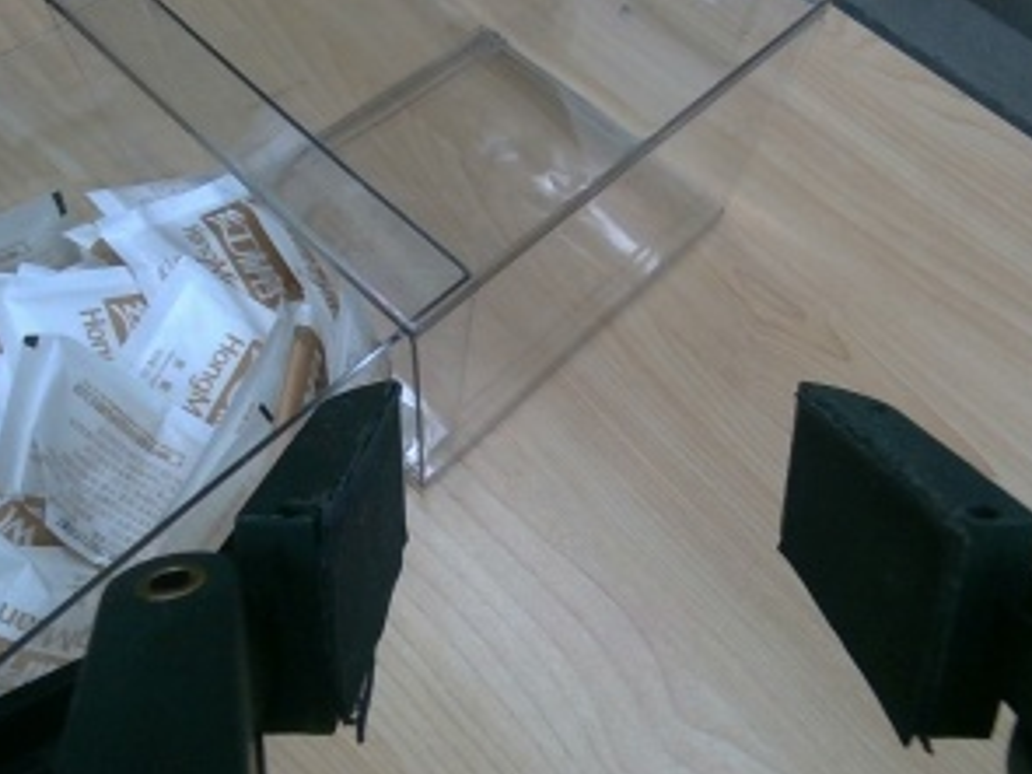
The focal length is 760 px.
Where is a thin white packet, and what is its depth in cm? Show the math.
Position in the image: (103, 446)
Edges: (47, 513), (130, 375)
Apparent size = √((130 - 47)² + (513 - 375)²) = 161 px
Physical size ≈ 4.3 cm
Distance = focal length · physical size / apparent size = 760 · 4.3 / 161 = 20.3 cm
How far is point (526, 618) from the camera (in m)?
0.258
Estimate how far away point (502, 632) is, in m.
0.255
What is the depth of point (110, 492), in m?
0.199
